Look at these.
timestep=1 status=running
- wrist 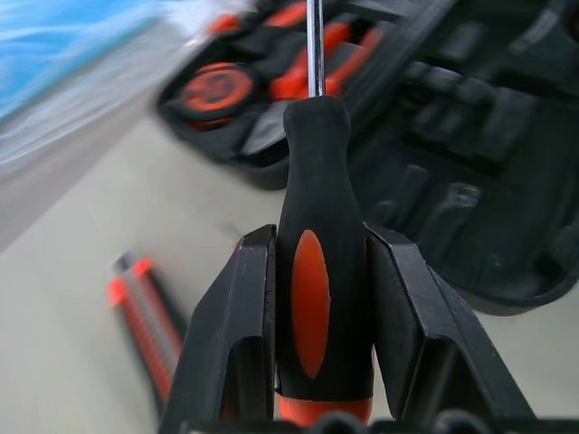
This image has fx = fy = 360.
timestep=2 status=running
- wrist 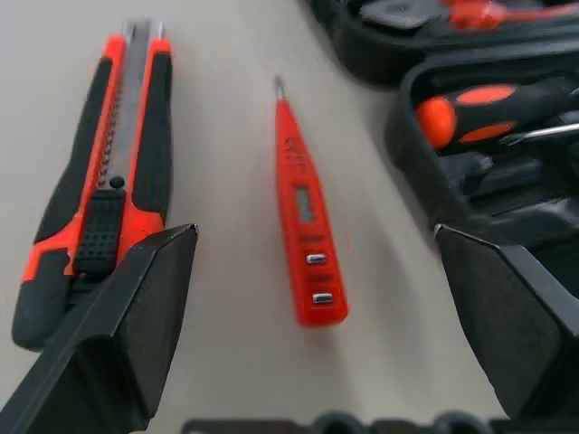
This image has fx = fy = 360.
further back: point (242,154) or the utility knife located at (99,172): point (242,154)
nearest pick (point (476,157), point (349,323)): point (349,323)
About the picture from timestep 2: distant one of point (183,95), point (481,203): point (183,95)
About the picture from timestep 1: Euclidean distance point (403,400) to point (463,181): 6.3 in
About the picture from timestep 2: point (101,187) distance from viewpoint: 5.1 in
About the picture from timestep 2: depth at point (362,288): 5.1 in
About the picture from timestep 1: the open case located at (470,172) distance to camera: 7.8 in
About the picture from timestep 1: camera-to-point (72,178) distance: 11.1 in
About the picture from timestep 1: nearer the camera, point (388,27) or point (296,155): point (296,155)
